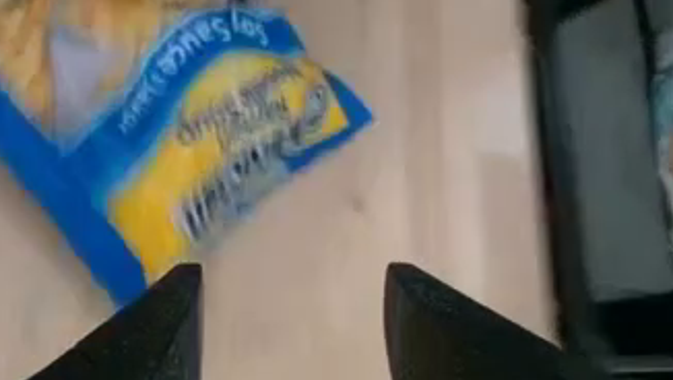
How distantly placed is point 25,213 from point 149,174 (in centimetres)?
4.8

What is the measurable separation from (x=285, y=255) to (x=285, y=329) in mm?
30

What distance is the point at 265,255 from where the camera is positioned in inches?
10.51

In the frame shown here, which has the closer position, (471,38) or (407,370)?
(407,370)

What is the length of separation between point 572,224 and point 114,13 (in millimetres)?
281

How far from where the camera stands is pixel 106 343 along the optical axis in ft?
0.239

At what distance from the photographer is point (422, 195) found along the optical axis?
13.07 inches

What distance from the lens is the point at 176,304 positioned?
0.086m

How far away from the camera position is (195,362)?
90 mm

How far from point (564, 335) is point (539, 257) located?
0.135 feet

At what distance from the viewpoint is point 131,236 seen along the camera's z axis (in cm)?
20.1

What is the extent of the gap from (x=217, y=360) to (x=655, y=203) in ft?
7.591

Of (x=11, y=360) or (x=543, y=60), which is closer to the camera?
(x=11, y=360)

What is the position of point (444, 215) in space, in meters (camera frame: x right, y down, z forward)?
(0.051, 0.012, 0.338)

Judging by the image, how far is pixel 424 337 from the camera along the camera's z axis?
9.1cm

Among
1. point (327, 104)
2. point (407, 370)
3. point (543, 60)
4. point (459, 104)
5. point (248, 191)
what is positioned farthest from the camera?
point (543, 60)

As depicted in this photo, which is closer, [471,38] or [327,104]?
[327,104]

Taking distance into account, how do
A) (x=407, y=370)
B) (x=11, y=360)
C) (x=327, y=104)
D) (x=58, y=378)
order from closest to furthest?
(x=58, y=378)
(x=407, y=370)
(x=11, y=360)
(x=327, y=104)

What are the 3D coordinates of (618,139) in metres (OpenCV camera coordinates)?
(0.883, -0.164, 2.292)

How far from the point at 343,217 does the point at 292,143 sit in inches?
2.53

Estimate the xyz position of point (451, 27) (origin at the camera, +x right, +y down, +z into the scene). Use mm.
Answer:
(62, -91, 386)

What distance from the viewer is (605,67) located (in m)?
2.403

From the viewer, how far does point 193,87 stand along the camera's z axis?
8.51 inches
